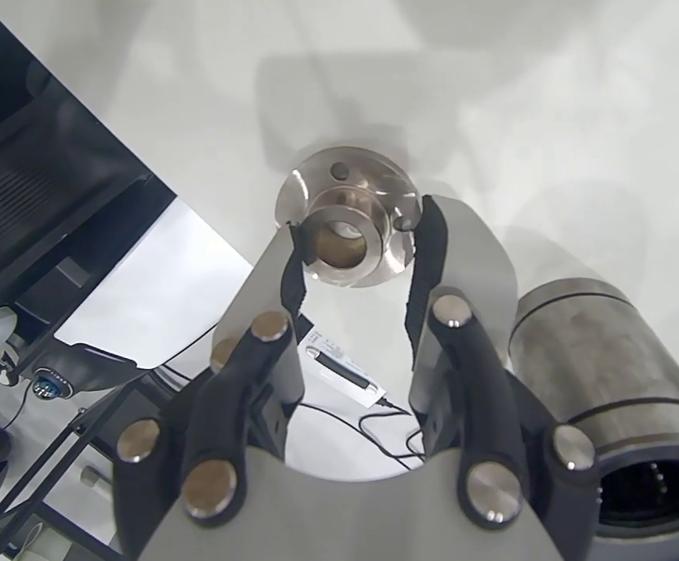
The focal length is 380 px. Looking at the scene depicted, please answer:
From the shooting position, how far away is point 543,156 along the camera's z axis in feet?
0.386

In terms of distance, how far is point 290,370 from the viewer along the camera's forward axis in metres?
0.091

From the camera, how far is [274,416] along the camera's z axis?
0.284ft

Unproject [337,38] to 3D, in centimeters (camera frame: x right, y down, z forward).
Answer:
(-0.2, -7.8, 11.1)

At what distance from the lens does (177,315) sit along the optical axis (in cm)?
54.5

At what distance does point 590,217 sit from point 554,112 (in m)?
0.041

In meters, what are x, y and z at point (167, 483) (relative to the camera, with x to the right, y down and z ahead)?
(-0.031, 0.036, 0.072)

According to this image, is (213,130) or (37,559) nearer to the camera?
(213,130)

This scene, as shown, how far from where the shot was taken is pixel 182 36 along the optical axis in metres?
0.121

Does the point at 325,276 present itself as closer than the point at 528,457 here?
No

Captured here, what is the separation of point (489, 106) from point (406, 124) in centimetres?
2.8

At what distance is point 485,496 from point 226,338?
63 mm

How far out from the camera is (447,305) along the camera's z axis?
0.290ft

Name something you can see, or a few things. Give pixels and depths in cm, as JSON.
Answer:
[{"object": "steel cylinder", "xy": [613, 382], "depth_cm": 10.1}, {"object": "flanged bushing", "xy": [348, 208], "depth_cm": 11.6}]

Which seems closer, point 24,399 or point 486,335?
point 486,335

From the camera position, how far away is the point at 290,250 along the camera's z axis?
0.372ft

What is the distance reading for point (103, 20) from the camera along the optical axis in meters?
0.123

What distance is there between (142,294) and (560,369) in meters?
0.520
